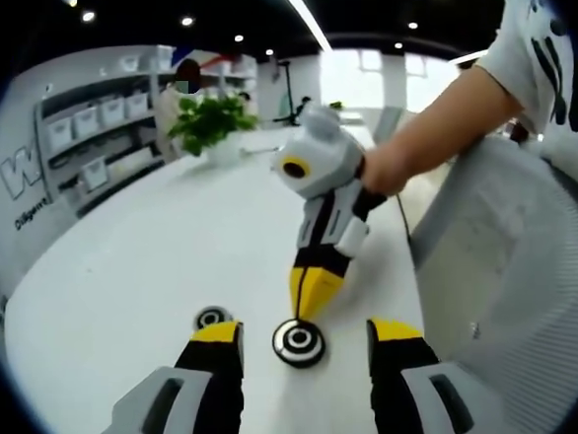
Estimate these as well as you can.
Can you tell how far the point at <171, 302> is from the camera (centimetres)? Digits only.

22.7

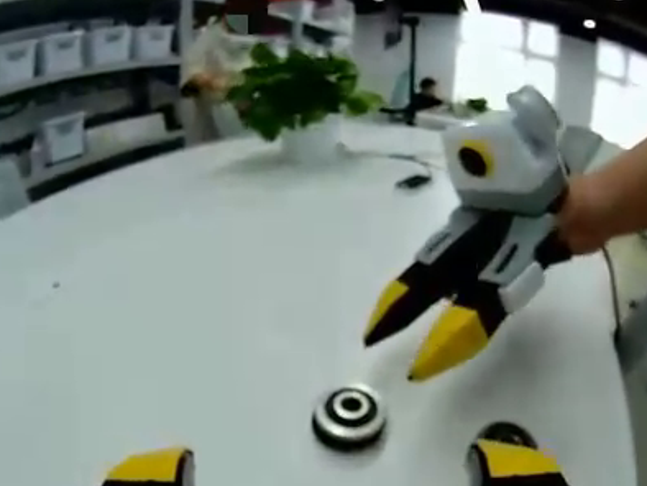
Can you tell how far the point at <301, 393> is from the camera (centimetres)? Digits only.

21.6

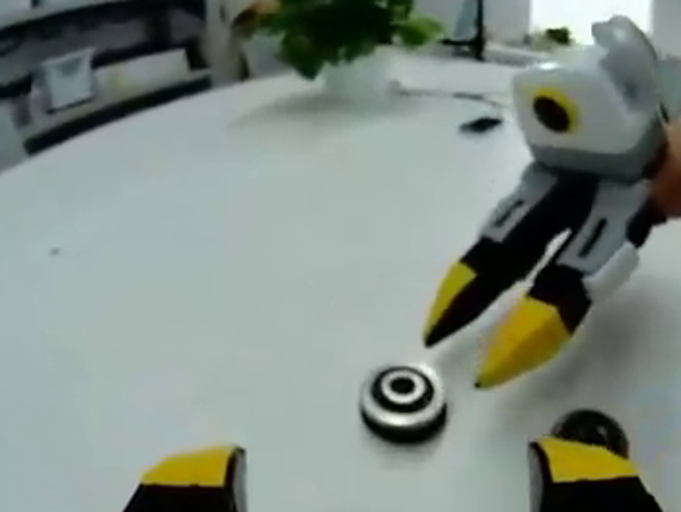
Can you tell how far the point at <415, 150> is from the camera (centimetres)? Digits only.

54.9

